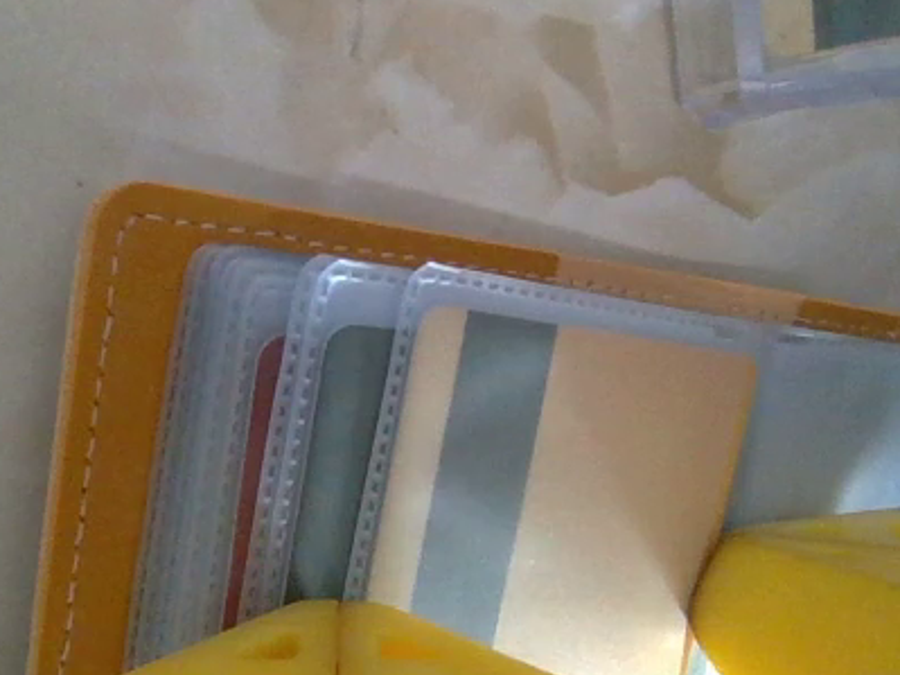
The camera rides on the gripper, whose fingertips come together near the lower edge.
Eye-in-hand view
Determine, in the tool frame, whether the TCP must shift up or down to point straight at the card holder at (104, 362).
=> In gripper coordinates, pointing straight at the card holder at (104, 362) requires the gripper to move up.
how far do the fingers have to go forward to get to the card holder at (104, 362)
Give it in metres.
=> The card holder at (104, 362) lies ahead of the gripper tips, along the gripper axis, by 0.008 metres.
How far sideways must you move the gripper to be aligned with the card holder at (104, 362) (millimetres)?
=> Taken left-right from the claw, the card holder at (104, 362) is located 23 millimetres to the left.
